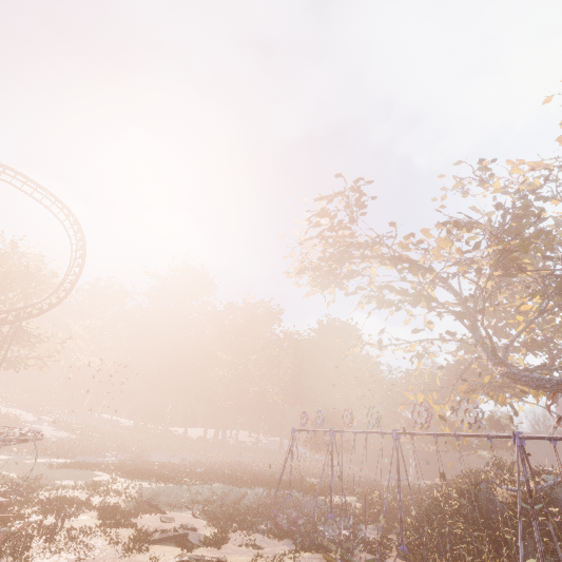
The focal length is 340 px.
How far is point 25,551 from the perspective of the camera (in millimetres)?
13239

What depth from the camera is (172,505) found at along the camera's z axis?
24923 millimetres

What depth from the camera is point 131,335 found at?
7095 centimetres

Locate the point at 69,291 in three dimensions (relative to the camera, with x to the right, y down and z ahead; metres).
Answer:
(-19.33, 1.02, 30.50)

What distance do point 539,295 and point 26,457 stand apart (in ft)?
163

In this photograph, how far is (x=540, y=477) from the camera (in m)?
19.9

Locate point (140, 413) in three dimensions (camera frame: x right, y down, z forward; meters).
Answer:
(-31.80, 30.22, 76.66)

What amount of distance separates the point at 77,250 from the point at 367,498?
34.0 meters

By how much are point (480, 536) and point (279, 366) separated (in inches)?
2362

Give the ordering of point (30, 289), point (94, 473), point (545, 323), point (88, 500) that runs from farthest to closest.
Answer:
point (545, 323), point (30, 289), point (94, 473), point (88, 500)

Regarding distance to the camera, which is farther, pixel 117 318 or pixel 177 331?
pixel 177 331

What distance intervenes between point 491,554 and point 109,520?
18.6m

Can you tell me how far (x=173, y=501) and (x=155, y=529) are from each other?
847 centimetres

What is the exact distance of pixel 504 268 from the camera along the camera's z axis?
23636mm

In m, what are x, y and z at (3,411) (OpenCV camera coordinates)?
(-42.96, 20.34, 52.09)

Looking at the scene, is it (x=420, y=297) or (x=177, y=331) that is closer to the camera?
(x=420, y=297)

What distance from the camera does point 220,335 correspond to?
7904cm

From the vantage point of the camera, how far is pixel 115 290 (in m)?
71.6

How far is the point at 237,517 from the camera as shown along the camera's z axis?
23.3 m

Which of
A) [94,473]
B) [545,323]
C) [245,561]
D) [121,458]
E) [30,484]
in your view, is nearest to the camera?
[245,561]

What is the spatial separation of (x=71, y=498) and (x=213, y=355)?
50.1 metres

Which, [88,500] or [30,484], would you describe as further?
[30,484]

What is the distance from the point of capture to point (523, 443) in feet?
36.8
